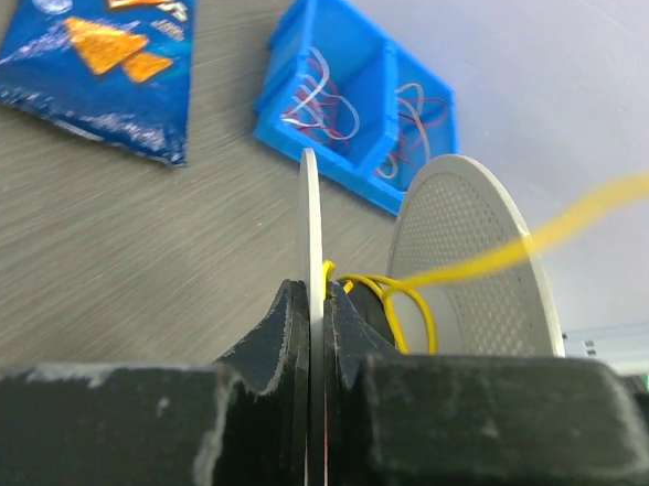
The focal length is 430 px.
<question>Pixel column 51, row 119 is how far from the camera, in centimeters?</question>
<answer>38.0</answer>
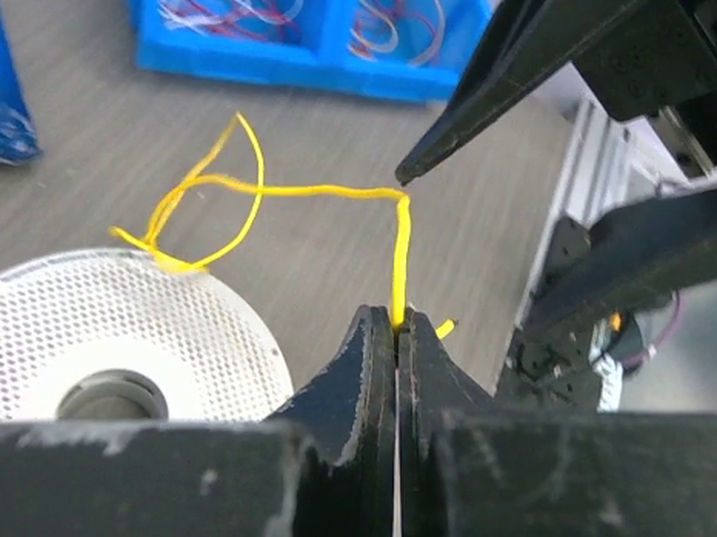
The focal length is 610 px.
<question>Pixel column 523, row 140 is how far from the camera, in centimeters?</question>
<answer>67.3</answer>
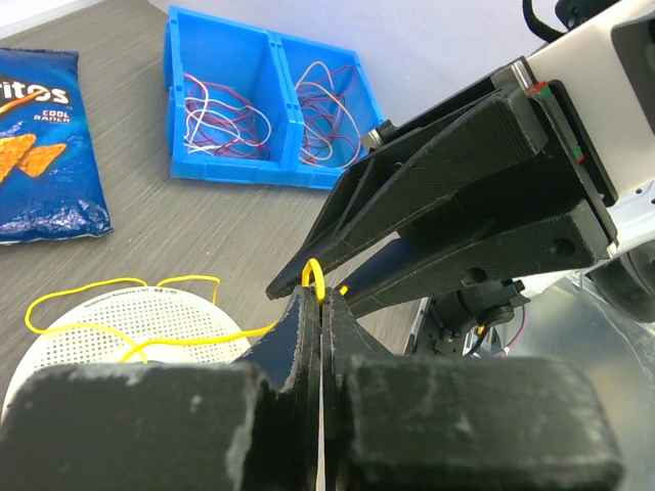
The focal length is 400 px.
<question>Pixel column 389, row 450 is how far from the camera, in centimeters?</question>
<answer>3.0</answer>
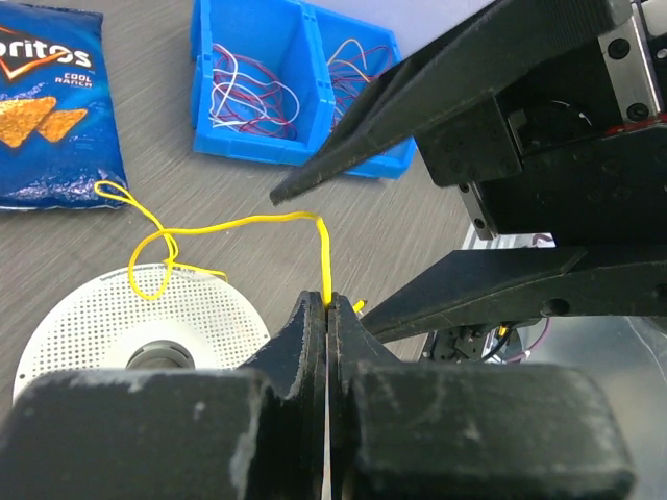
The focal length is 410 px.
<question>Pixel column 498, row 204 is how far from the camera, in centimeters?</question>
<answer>19.0</answer>
